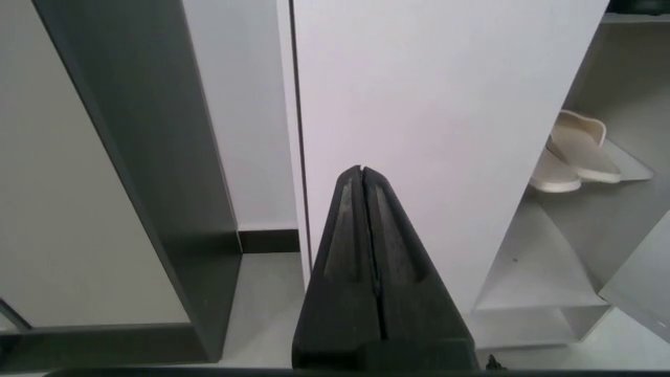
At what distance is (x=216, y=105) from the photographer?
0.585m

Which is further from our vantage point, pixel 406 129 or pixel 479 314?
pixel 479 314

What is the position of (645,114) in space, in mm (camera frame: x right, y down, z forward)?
(427, -104, 472)

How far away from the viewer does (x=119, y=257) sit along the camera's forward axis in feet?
1.384

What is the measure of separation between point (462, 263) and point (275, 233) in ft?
1.417

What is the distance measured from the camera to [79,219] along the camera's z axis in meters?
0.382

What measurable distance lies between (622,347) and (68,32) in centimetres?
90.7

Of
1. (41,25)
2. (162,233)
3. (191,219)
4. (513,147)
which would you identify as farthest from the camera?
(191,219)

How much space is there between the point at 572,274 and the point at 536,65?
1.443 feet

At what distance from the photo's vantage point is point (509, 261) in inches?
23.65

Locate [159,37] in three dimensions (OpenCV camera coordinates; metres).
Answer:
(-0.208, -0.186, 0.420)

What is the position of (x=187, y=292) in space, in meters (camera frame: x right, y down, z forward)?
(-0.201, 0.141, 0.485)

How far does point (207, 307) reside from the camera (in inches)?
22.17

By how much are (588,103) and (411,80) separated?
45.0 cm

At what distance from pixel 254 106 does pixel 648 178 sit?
58.1cm

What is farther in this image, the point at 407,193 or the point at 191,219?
the point at 191,219

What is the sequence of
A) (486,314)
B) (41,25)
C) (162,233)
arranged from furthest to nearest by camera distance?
(486,314), (162,233), (41,25)

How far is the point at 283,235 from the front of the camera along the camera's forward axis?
2.530 feet

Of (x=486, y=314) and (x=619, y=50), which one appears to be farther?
(x=486, y=314)

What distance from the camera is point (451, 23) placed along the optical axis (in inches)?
10.72

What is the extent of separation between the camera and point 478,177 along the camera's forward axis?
1.196ft

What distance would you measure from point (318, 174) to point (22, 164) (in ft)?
0.939

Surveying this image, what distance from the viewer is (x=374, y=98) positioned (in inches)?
12.17
